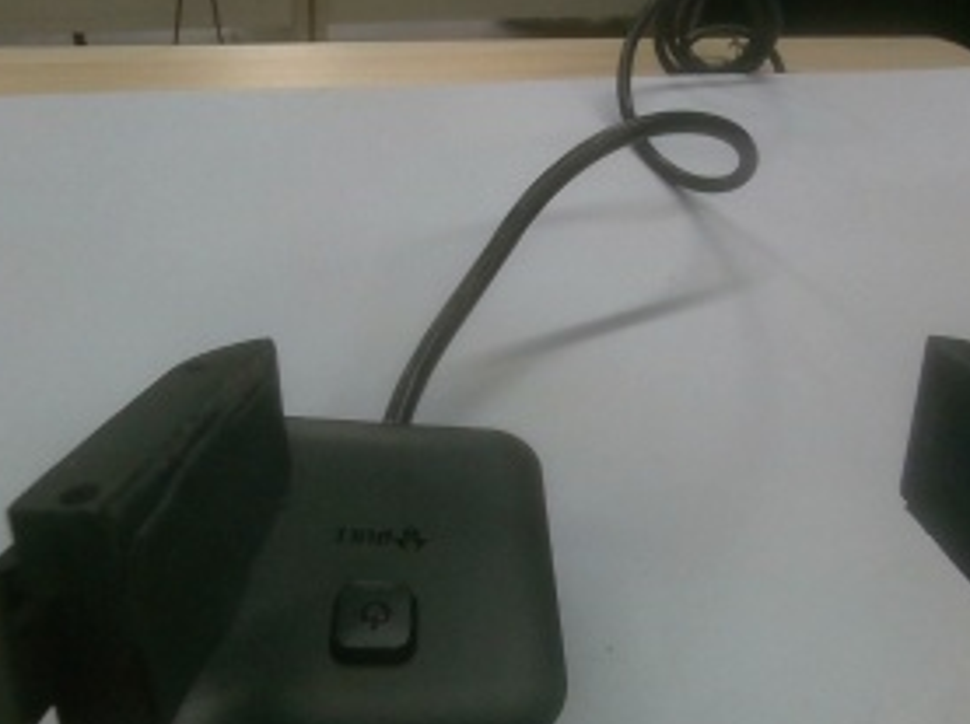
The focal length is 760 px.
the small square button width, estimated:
0.012 m
